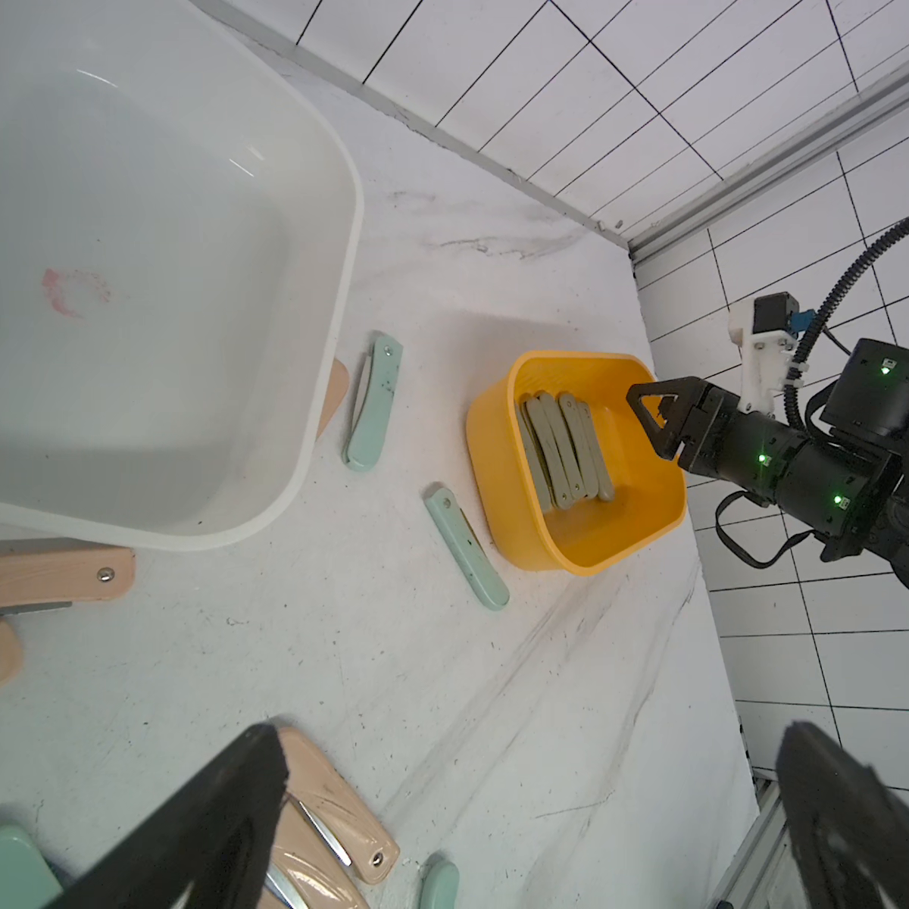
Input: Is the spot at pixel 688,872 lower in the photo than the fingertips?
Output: Yes
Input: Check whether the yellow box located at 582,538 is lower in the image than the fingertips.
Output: No
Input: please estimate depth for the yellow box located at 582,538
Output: ~468 mm
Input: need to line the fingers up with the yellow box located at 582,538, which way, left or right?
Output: Right
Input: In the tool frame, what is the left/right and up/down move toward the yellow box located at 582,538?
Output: 58 mm to the right, then 186 mm down
